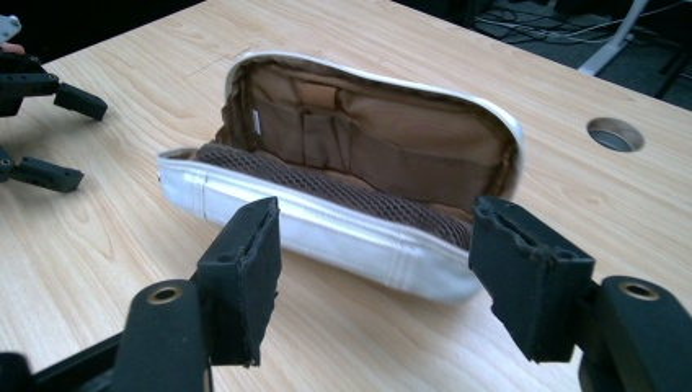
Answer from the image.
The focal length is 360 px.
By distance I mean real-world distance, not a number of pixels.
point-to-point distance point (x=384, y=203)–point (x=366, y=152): 8.3 centimetres
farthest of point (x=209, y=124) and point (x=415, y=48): Point (x=415, y=48)
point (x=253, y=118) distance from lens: 29.2 centimetres
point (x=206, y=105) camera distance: 37.3 centimetres
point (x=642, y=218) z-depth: 28.1 centimetres
